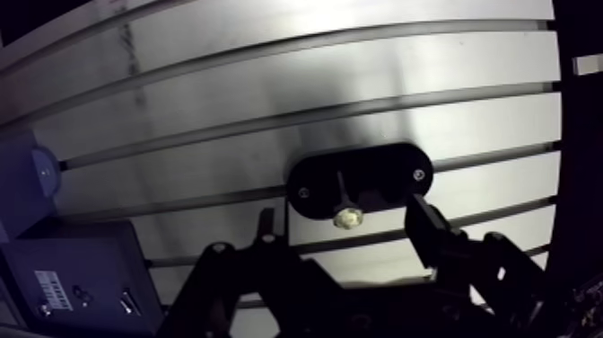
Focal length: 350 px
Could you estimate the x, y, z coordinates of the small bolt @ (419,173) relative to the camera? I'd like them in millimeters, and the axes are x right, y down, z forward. (91, 1, 227)
